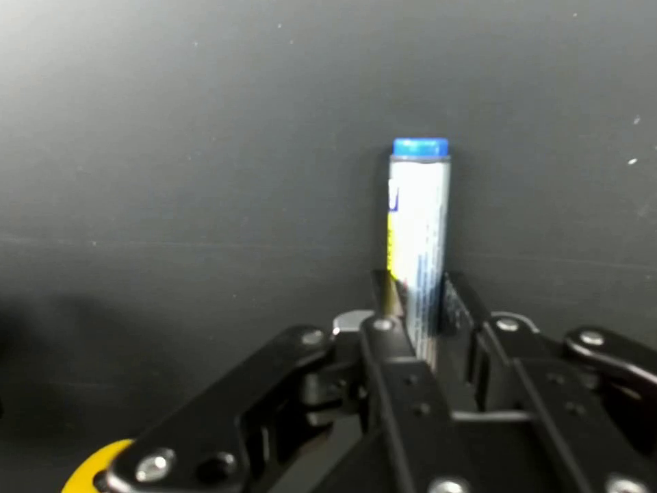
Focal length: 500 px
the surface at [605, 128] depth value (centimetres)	17
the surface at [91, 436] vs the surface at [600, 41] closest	surface at [600, 41]
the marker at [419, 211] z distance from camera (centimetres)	16
